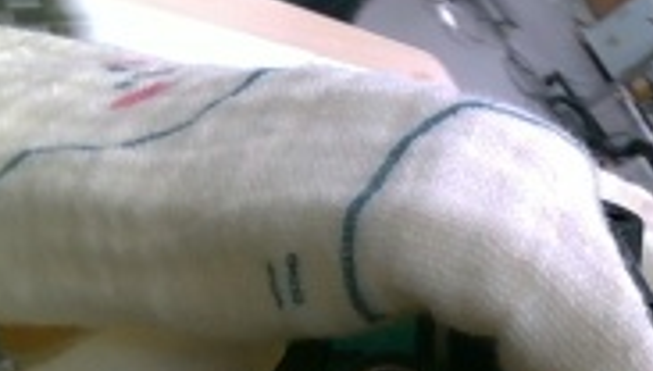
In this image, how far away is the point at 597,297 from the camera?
71 millimetres

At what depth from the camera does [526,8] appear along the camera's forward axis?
12.802 ft

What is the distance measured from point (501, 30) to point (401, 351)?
151.14 inches

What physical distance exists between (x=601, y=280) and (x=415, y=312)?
18 mm

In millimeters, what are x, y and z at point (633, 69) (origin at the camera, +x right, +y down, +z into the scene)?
(1660, -633, 4020)

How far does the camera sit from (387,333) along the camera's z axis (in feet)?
0.26

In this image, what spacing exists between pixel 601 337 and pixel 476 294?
0.01 m

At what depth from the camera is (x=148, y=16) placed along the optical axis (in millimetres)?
471

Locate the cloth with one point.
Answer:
(144,201)

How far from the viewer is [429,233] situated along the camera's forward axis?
73 millimetres

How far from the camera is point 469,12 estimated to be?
3532mm

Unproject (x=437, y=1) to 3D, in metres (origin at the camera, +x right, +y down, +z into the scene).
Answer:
(0.471, -0.767, 3.249)

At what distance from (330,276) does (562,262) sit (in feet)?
0.07

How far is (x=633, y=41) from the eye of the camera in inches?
158.72

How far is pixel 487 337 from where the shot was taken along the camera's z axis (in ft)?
0.24
